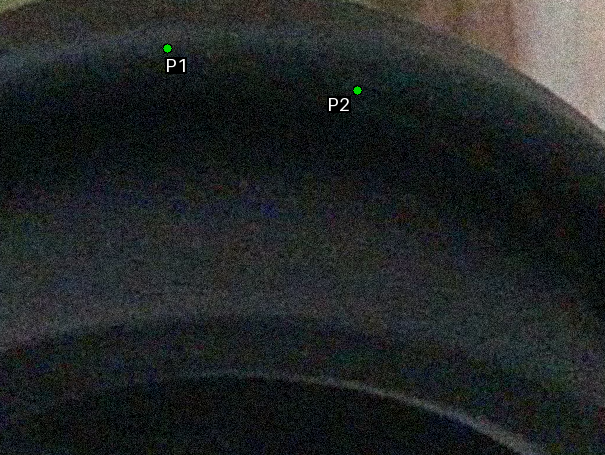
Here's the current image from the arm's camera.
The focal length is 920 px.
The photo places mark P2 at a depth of 0.06 meters.
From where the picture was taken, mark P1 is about 0.06 meters away.
